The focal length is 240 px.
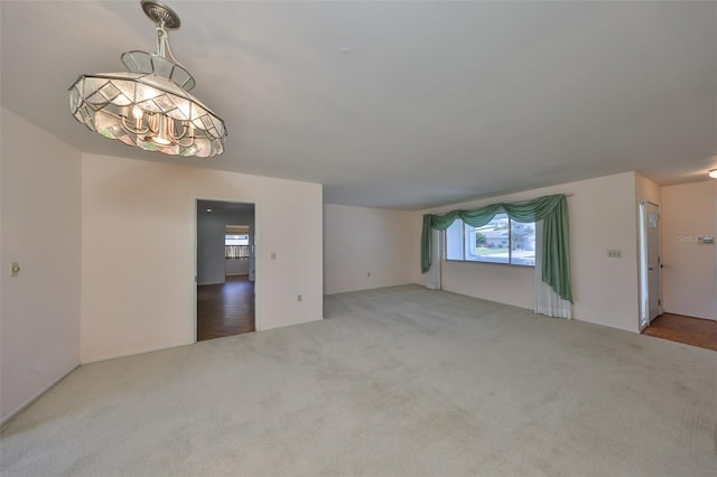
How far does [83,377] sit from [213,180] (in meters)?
2.47

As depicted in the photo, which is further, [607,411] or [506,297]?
[506,297]

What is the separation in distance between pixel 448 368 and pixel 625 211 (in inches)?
140

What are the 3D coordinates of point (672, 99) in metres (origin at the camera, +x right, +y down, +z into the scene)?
(2.19, -0.97, 1.70)

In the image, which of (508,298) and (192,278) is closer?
(192,278)

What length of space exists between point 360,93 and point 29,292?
3.13 m

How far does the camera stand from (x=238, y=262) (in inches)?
399

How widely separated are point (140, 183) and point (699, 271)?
8.46 meters

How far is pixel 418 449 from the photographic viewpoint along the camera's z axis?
61.3 inches

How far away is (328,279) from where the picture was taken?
6227 millimetres

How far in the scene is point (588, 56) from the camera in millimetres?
1309

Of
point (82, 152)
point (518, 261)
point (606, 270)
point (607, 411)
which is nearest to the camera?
point (607, 411)

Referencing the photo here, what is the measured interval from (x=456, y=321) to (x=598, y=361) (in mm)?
1679

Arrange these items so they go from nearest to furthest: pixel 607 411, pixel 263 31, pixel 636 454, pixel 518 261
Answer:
pixel 263 31
pixel 636 454
pixel 607 411
pixel 518 261

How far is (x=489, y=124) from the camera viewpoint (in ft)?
6.77

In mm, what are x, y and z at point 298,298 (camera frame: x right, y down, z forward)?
(-980, 980, 3986)

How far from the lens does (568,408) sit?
193 cm

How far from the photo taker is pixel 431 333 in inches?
139

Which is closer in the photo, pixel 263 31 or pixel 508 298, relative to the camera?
pixel 263 31

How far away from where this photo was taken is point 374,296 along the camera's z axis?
589 centimetres

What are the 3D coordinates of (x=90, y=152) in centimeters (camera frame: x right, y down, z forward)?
(-299, -95, 271)

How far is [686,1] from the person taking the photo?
3.38 feet

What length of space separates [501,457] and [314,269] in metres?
3.19
